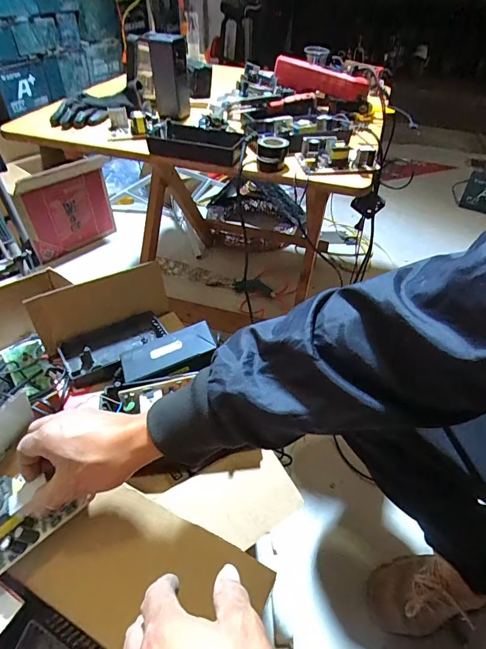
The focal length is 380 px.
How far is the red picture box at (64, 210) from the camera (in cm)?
123.7
